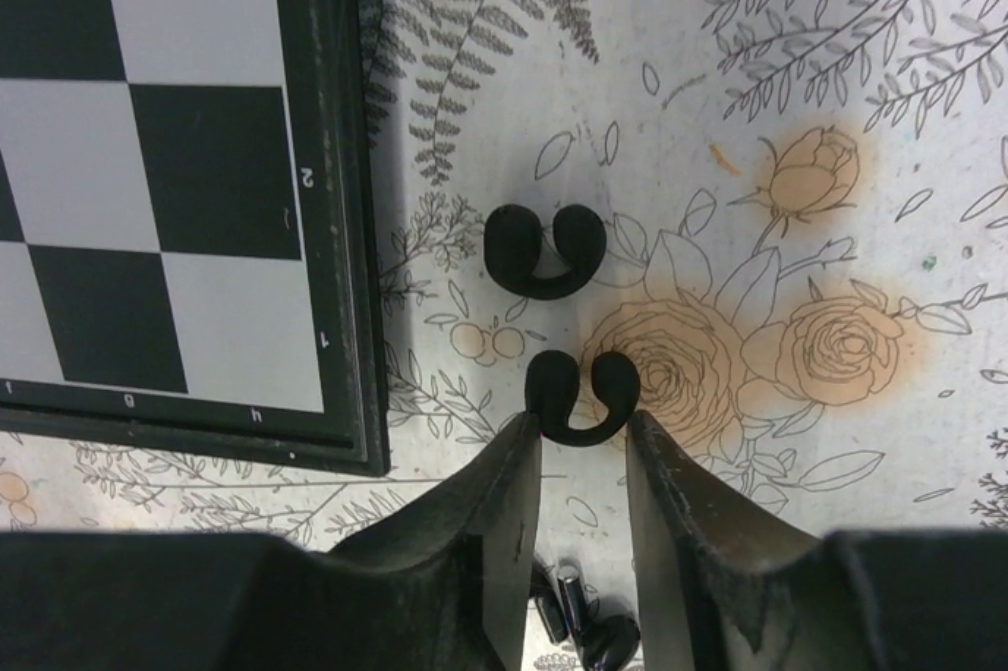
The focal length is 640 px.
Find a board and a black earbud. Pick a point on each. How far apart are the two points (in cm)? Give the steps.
Board: pixel (172, 331), depth ≈ 14.8 cm
Black earbud: pixel (513, 226), depth ≈ 13.5 cm
Difference in the image plane ≈ 8.5 cm
Depth difference = 14.8 - 13.5 = 1.3 cm
Total distance = sqrt(difference in the image plane^2 + depth difference^2) = sqrt(8.5^2 + 1.3^2) = 8.6 cm
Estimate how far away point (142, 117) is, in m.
0.132
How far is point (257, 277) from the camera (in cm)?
13.9
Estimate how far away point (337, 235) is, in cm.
13.1
